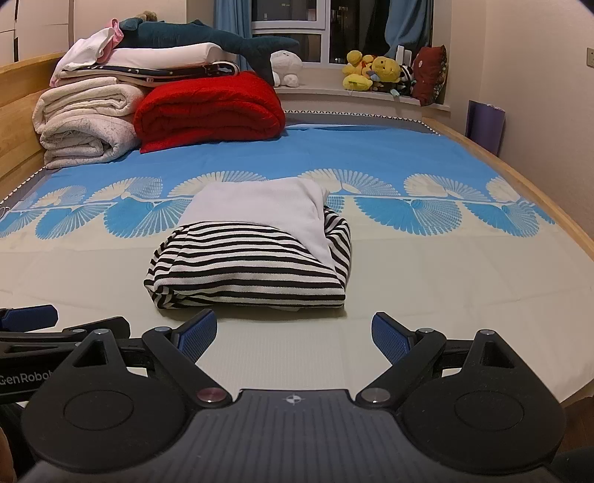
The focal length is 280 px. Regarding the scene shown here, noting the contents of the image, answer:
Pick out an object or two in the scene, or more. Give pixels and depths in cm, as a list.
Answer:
- bed (464, 297): 38.6 cm
- red quilt (208, 110): 87.4 cm

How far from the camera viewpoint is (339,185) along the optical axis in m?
0.689

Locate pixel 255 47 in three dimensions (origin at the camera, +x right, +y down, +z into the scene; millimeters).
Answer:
(-167, -821, 905)

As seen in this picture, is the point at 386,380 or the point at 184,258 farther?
the point at 184,258

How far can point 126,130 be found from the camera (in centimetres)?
88.6

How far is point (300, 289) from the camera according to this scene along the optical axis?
0.341 meters

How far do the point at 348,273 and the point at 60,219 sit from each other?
0.766 metres

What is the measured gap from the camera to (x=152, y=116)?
0.855m

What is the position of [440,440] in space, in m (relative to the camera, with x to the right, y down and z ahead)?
(0.029, 0.038, 0.040)

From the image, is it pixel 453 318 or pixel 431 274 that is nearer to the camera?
pixel 453 318

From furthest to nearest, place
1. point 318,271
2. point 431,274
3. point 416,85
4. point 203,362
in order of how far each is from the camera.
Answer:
point 416,85, point 431,274, point 318,271, point 203,362

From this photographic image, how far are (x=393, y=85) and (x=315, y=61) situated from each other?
2.994ft

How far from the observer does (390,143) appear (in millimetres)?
1004

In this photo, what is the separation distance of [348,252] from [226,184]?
0.260 meters

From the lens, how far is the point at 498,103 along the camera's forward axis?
1.095 meters

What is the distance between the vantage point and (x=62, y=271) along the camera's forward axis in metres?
0.412

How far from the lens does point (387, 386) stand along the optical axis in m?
0.061

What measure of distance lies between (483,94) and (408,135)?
73.5 centimetres
